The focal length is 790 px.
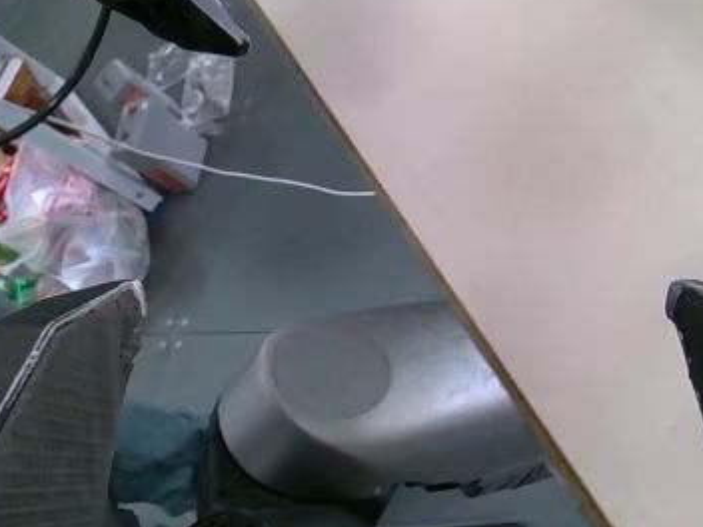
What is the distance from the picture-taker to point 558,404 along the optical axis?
6.67 inches

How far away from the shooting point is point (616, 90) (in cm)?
19.5

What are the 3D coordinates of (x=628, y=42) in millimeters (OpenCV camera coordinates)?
(71, -57, 199)

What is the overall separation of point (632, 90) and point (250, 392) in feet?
0.762

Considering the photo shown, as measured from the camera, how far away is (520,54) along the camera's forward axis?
0.719ft

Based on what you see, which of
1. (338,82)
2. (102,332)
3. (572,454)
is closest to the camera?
(102,332)

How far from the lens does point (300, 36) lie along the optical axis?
276 millimetres

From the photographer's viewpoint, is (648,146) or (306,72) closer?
(648,146)

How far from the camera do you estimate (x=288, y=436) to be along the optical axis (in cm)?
34.9

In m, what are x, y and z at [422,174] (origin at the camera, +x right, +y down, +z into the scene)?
(0.020, -0.025, 0.223)

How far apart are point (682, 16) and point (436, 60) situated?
2.83 inches

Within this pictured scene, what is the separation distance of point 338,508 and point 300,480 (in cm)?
2.2

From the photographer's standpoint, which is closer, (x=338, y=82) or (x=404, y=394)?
(x=338, y=82)

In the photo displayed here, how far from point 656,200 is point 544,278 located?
0.102 feet

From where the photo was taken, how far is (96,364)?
0.295ft

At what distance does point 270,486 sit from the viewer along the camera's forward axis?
0.353 meters

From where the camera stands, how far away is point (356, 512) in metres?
0.358

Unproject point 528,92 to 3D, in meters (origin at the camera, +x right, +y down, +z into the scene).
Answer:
(0.048, -0.047, 0.212)

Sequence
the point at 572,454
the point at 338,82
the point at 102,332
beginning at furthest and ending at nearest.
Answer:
the point at 338,82 → the point at 572,454 → the point at 102,332

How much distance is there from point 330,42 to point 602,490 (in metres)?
0.174

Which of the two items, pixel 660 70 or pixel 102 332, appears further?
pixel 660 70

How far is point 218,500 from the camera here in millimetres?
360

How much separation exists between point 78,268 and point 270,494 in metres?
0.971
